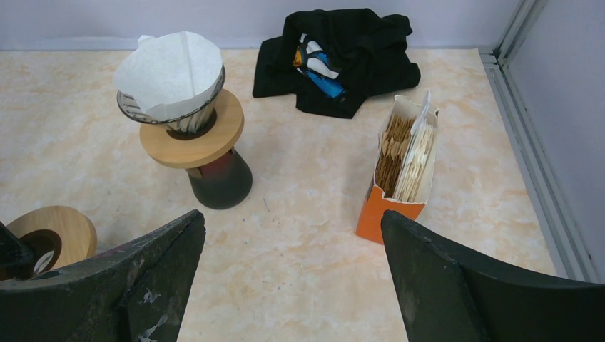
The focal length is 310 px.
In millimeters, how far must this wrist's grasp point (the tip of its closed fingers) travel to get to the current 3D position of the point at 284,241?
281

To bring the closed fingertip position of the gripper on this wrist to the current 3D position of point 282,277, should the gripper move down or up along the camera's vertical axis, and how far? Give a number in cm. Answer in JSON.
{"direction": "down", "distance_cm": 11.3}

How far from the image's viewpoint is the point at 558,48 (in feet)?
1.653

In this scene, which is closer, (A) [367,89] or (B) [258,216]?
(B) [258,216]

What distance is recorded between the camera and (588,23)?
44.4cm

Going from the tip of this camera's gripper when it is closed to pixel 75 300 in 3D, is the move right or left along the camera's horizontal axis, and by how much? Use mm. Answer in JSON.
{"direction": "left", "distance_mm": 42}

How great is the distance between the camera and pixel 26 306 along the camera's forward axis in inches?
2.02

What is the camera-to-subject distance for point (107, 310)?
0.073 m

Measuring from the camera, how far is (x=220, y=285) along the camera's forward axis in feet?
1.288

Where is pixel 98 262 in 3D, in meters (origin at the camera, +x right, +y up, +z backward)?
(-0.056, -0.024, -0.083)

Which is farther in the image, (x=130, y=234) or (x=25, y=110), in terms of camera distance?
(x=25, y=110)

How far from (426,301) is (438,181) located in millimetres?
392

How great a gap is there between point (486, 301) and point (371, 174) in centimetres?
40.7

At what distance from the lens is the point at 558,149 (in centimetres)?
49.6

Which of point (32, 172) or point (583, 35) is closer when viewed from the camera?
point (583, 35)

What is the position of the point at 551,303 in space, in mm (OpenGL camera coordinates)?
(41, -22, -51)

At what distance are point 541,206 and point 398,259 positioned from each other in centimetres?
43.9

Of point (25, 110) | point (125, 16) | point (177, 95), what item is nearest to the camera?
point (177, 95)

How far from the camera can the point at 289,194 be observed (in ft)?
1.507

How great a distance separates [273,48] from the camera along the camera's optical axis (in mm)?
638

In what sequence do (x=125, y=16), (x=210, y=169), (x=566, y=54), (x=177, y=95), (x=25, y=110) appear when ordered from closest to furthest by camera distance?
(x=177, y=95), (x=210, y=169), (x=566, y=54), (x=25, y=110), (x=125, y=16)

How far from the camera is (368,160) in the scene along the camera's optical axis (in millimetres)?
482

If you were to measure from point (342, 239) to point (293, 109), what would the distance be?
0.256 m

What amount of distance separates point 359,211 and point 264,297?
171mm

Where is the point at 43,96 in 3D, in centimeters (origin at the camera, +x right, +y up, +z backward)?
(-53.1, 15.7, -62.4)

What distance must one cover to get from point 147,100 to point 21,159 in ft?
1.375

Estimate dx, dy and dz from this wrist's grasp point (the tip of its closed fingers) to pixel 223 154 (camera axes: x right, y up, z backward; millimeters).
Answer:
(-91, 42, -222)
